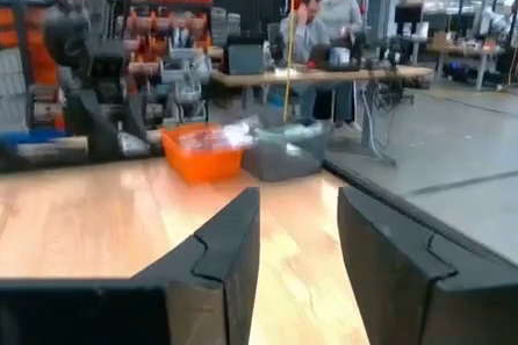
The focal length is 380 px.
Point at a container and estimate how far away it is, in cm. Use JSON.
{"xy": [283, 158], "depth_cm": 61.5}
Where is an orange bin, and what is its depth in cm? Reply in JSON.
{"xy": [203, 166], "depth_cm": 60.2}
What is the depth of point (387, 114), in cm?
352.3
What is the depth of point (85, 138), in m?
0.748
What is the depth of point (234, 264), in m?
0.063
